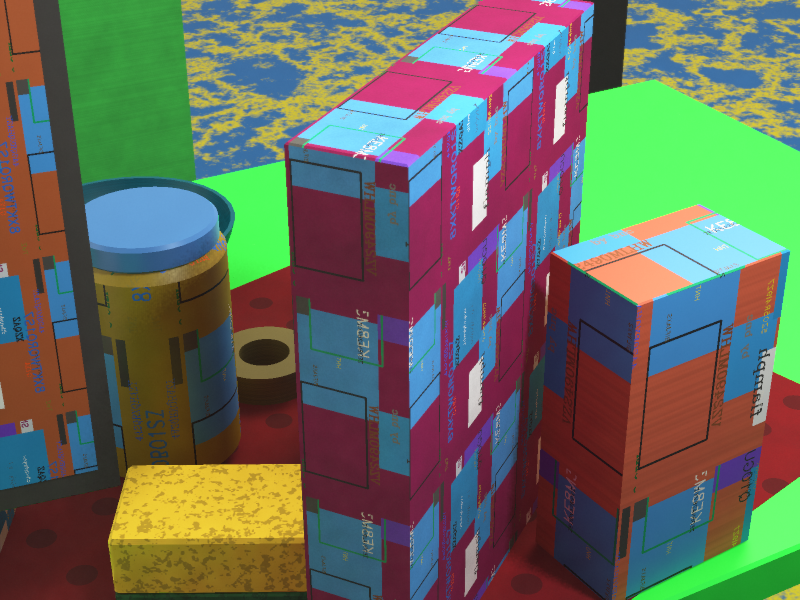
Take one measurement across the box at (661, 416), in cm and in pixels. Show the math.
Actual size ≈ 18.9 cm
Endpoints: (652, 586), (672, 213)
Apparent size = √((672 − 652)² + (586 − 213)²) = 374 px
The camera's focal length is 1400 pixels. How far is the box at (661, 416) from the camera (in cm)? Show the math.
Depth = focal length × actual size ÷ apparent size = 1400 × 18.9 ÷ 374 = 70.7 cm
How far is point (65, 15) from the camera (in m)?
2.00
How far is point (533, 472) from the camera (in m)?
0.75
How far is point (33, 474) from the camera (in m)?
0.60
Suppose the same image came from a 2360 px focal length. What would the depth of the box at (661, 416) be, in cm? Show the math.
Depth = focal length × actual size ÷ apparent size = 2360 × 18.9 ÷ 374 = 119.3 cm
